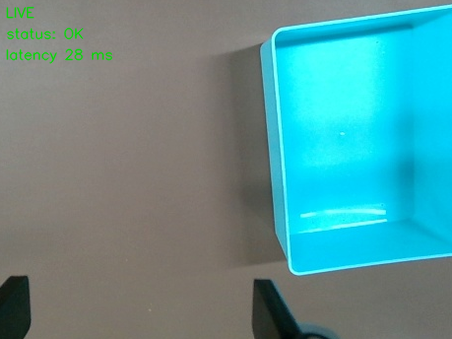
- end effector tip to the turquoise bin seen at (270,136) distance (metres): 0.430
